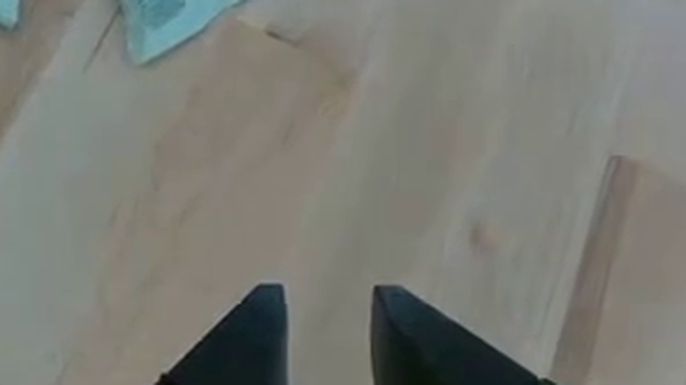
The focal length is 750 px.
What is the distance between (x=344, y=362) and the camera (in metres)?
0.219

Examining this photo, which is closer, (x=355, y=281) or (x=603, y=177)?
(x=355, y=281)

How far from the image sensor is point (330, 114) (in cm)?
24.0

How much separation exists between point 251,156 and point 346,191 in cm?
3.1

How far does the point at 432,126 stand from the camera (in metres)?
0.248

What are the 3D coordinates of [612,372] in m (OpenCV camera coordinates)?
(0.082, 0.055, 0.239)

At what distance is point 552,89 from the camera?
263mm

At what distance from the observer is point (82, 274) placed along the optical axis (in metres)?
0.208

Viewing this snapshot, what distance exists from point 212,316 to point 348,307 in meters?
0.040

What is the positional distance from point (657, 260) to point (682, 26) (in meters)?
0.089

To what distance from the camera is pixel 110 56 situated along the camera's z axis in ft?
0.747

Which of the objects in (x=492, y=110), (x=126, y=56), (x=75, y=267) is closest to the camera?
(x=75, y=267)

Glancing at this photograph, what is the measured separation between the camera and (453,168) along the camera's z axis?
245mm

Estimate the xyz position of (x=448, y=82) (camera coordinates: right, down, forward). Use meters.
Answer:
(0.034, -0.036, 0.254)

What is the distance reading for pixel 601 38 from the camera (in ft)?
0.897

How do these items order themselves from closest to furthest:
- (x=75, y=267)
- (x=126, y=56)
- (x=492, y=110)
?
(x=75, y=267), (x=126, y=56), (x=492, y=110)

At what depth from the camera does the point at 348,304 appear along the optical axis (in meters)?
0.225

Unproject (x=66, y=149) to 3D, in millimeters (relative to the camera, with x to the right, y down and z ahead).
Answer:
(-82, -13, 216)

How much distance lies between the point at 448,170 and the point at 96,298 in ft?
0.378

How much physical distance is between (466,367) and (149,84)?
0.568 ft

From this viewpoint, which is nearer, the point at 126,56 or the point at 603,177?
the point at 126,56

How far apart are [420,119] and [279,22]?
0.182 ft

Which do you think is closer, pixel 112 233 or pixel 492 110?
pixel 112 233
